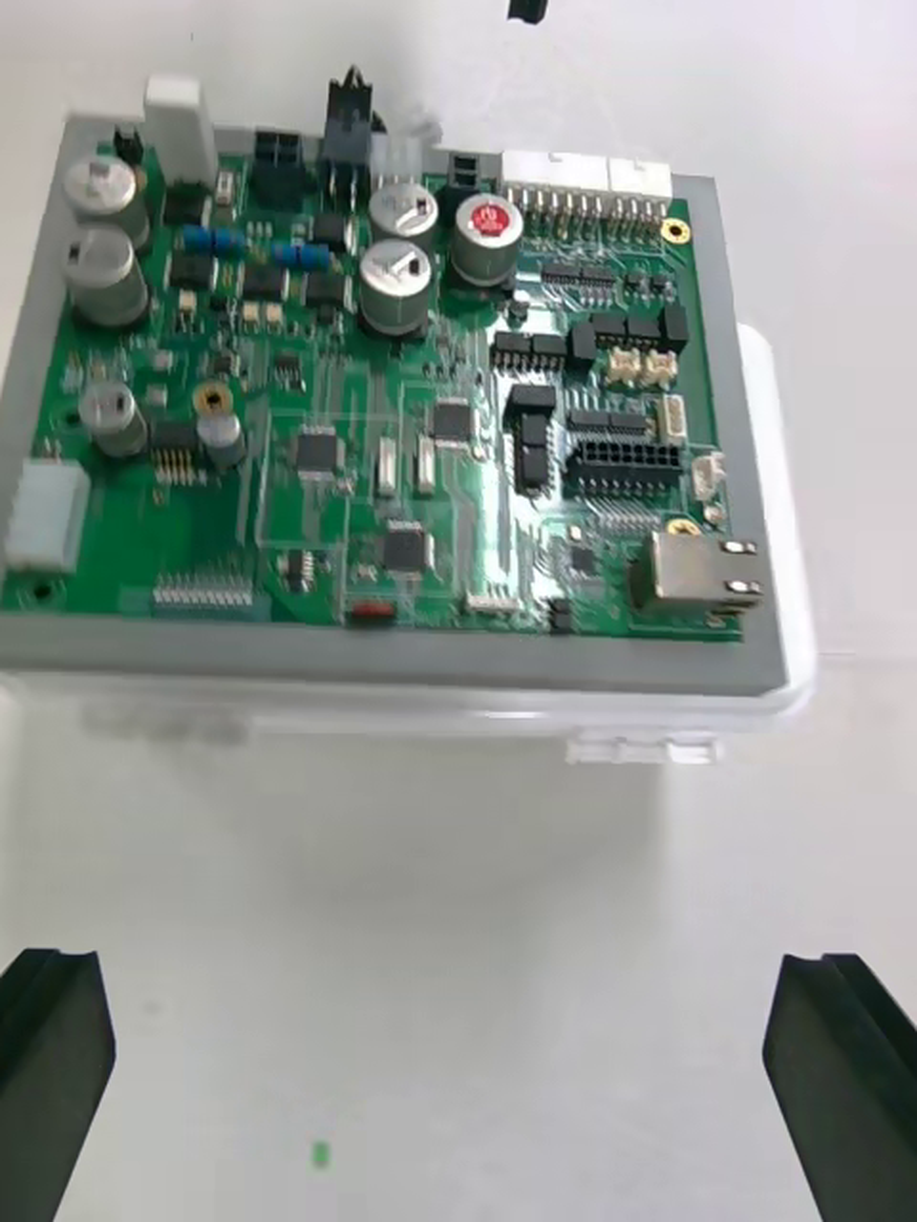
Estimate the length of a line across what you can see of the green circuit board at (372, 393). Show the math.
Actual size ≈ 16.9 cm
Edges: (46, 379), (712, 409)
Size in pixels = sqrt((712 - 46)^2 + (409 - 379)^2) = 667 px
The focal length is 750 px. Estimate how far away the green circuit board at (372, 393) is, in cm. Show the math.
Distance = focal length * actual size / size in pixels = 750 * 16.9 / 667 = 19.0 cm
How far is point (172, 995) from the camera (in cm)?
28.2
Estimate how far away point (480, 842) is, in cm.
31.4
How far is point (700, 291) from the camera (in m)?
0.214
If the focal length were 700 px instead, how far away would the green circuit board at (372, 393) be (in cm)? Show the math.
Distance = focal length * actual size / size in pixels = 700 * 16.9 / 667 = 17.7 cm
